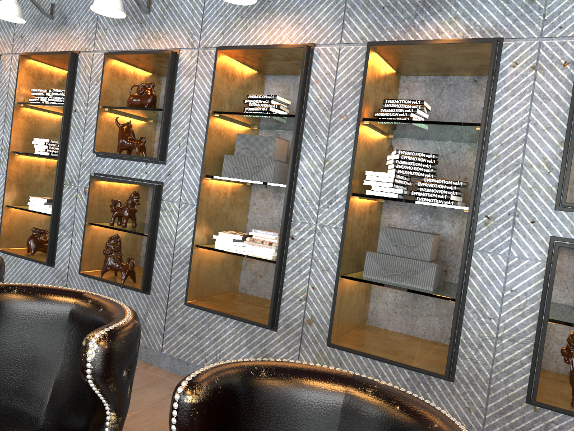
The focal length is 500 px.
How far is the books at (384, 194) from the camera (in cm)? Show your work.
Opposite edges: (365, 191), (403, 197)
Physical size ~ 23.3 cm
Size in pixels = sqrt((403 - 365)**2 + (197 - 191)**2) = 38 px
Depth = focal length * physical size / size in pixels = 500 * 23.3 / 38 = 306.6 cm
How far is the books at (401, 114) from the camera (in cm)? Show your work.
Opposite edges: (375, 113), (429, 115)
Physical size ~ 32.5 cm
Size in pixels = sqrt((429 - 375)**2 + (115 - 113)**2) = 54 px
Depth = focal length * physical size / size in pixels = 500 * 32.5 / 54 = 300.9 cm
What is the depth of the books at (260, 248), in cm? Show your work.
Opposite edges: (243, 246), (277, 250)
Physical size ~ 23.0 cm
Size in pixels = sqrt((277 - 243)**2 + (250 - 246)**2) = 34 px
Depth = focal length * physical size / size in pixels = 500 * 23.0 / 34 = 338.2 cm
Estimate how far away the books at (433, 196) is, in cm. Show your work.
Opposite edges: (411, 194), (462, 200)
Physical size ~ 29.5 cm
Size in pixels = sqrt((462 - 411)**2 + (200 - 194)**2) = 51 px
Depth = focal length * physical size / size in pixels = 500 * 29.5 / 51 = 289.2 cm
